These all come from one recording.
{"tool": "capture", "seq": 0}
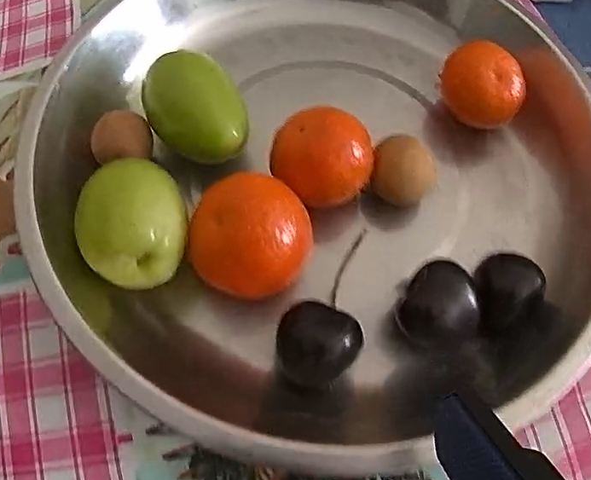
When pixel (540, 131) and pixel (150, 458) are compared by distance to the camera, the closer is pixel (150, 458).
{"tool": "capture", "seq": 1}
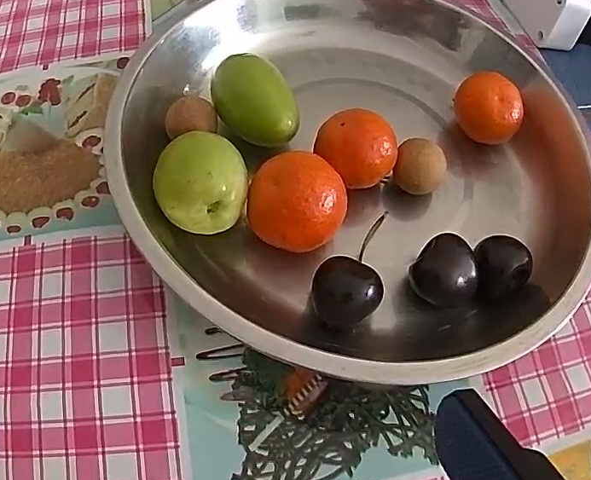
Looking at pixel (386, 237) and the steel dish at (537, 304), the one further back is pixel (386, 237).
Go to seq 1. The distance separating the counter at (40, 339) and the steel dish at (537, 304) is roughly 19.9cm.
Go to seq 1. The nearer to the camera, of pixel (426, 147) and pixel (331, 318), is pixel (331, 318).
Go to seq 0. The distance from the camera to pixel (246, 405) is 15.0cm.
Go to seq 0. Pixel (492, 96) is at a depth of 19.4cm.
